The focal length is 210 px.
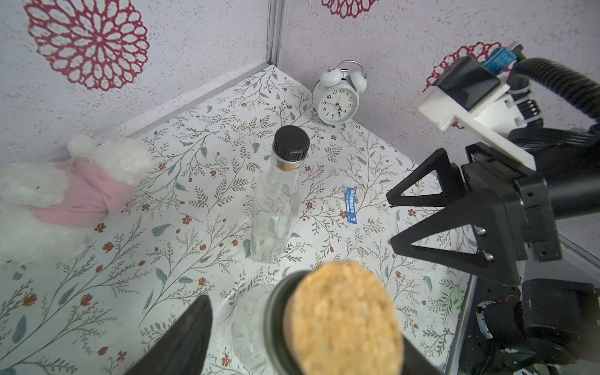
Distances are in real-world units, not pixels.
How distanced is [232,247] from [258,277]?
0.067m

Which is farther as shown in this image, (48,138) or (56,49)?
(48,138)

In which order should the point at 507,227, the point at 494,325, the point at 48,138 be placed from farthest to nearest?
the point at 48,138, the point at 494,325, the point at 507,227

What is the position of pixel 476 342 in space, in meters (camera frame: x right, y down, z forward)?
(0.320, 0.247, 0.350)

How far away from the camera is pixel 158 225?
375 mm

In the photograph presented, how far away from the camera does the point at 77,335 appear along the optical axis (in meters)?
0.287

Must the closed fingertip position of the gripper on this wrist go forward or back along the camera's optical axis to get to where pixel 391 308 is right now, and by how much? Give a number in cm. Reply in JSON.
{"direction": "back", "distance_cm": 4.0}

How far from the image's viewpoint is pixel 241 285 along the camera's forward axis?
34.6cm

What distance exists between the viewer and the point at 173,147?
0.460 metres

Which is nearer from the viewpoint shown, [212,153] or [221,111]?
[212,153]

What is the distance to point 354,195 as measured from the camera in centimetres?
46.1

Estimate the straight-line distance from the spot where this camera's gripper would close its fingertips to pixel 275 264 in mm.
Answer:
285

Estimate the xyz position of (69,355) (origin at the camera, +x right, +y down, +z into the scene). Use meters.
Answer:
(-0.287, 0.212, 0.277)

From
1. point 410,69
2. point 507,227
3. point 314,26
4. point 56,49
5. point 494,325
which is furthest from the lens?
point 314,26

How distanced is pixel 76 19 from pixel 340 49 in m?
0.551

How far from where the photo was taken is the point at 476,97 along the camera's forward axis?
0.156 m

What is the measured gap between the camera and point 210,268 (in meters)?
0.352

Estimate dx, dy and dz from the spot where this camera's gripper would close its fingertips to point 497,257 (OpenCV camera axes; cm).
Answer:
(15.1, -0.2, 5.3)

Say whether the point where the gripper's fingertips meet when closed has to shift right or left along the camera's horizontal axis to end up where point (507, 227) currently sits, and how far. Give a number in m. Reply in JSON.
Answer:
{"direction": "right", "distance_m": 0.149}

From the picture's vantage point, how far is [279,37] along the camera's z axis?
2.154ft

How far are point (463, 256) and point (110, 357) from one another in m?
0.427

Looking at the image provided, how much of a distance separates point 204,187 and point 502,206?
420 millimetres

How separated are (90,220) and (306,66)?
648mm

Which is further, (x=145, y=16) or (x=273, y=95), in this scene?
(x=273, y=95)

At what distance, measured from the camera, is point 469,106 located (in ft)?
0.523

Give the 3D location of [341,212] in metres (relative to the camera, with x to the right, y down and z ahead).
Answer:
(0.116, 0.053, 0.438)

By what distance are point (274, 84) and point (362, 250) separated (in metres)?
0.489
